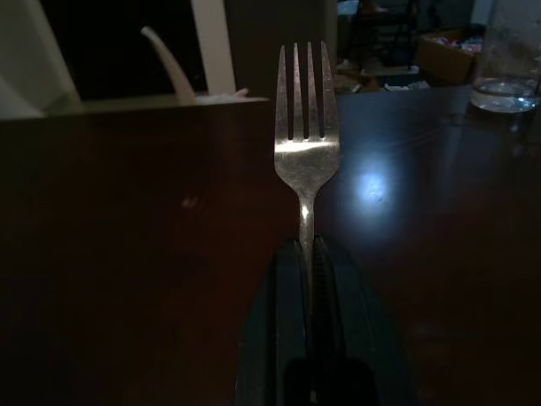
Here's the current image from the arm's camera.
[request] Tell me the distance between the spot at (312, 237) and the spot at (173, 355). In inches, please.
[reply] about 6 in
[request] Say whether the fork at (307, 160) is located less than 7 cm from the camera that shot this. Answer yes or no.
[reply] no
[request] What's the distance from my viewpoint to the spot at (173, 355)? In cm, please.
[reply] about 22 cm
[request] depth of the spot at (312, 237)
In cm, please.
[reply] about 11 cm
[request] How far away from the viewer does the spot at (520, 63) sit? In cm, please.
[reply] about 42 cm
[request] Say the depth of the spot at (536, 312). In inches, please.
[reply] about 9 in
